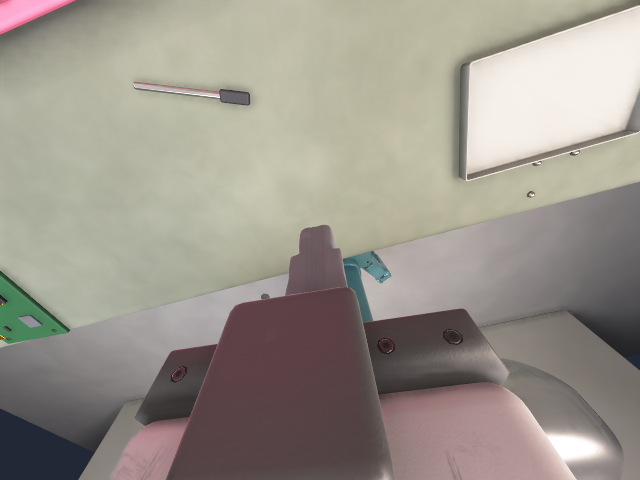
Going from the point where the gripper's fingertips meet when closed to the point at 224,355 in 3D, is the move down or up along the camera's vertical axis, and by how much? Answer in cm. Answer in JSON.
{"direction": "down", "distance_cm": 2.0}

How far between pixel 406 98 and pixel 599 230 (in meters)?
1.683

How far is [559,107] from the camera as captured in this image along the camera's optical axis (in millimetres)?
298

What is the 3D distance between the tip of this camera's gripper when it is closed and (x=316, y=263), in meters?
0.042

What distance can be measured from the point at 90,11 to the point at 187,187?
0.192m

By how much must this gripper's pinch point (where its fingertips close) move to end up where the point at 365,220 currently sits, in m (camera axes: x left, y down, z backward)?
(-0.074, -0.034, -0.216)

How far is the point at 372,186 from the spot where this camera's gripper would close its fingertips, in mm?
219

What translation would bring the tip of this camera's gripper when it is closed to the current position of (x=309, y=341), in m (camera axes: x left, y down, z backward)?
(0.001, 0.017, 0.114)

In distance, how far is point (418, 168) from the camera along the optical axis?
1.097 ft

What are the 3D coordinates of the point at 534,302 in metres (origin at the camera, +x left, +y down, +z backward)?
(-1.392, 0.406, -1.509)

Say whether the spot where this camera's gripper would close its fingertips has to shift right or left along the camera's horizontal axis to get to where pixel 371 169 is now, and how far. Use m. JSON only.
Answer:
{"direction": "right", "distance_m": 0.074}

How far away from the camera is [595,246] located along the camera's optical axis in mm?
1294

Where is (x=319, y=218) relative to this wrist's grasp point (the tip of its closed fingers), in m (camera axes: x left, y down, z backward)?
(0.000, -0.037, -0.211)

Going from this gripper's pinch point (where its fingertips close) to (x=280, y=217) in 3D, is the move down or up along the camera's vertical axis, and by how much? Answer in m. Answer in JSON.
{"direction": "up", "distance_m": 0.038}

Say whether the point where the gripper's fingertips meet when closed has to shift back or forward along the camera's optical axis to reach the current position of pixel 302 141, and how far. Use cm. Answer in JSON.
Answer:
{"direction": "forward", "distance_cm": 15.2}

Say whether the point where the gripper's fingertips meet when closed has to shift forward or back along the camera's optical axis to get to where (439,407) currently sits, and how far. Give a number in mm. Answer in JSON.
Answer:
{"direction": "back", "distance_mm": 109}

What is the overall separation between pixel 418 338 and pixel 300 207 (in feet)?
1.018

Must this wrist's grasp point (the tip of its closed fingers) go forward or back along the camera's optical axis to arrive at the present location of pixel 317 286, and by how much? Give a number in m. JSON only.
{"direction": "back", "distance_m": 0.055}

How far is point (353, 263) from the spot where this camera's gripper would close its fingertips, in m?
0.781

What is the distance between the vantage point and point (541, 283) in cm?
142.4
